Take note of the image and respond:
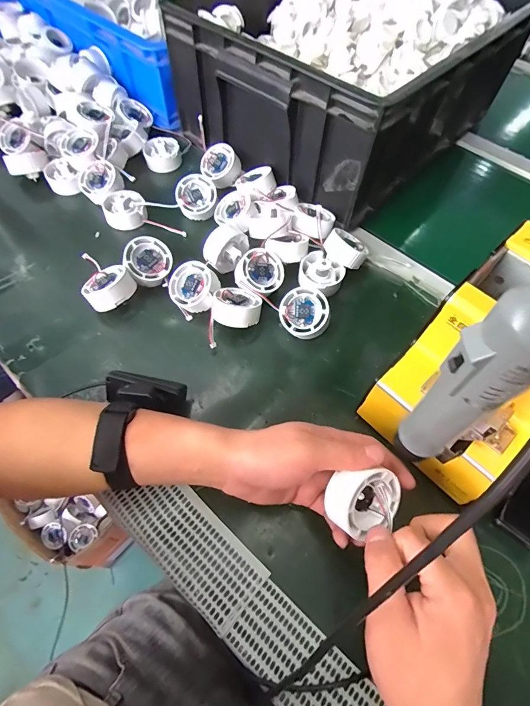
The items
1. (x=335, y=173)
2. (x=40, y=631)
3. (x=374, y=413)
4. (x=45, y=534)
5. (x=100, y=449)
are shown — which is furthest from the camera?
(x=40, y=631)

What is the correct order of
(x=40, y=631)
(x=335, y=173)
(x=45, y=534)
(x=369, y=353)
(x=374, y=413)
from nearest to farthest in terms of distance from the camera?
(x=374, y=413), (x=369, y=353), (x=335, y=173), (x=45, y=534), (x=40, y=631)

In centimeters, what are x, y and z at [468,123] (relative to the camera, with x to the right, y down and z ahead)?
(35.0, -39.5, 63.2)

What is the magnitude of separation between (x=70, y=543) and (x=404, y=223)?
3.076 feet

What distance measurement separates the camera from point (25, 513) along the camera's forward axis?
0.80m

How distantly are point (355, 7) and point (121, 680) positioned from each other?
857 millimetres

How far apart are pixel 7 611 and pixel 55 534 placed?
13.15 inches

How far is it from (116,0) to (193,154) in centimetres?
28.0

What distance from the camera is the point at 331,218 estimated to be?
482 millimetres

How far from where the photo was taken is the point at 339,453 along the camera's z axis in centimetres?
26.2

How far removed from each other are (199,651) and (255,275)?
0.44m

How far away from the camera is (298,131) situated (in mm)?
451

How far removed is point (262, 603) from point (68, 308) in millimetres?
396

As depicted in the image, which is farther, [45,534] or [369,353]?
[45,534]

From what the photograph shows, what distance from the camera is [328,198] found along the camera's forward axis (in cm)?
49.3

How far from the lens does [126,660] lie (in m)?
0.40

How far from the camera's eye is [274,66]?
1.375ft

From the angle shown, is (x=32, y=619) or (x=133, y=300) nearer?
(x=133, y=300)

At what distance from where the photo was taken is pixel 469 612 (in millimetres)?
209

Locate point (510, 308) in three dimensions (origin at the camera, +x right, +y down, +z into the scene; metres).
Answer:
(0.096, -0.017, 0.143)

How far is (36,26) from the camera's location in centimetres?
60.7

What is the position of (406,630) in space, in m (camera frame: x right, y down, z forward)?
(0.080, 0.158, 0.209)
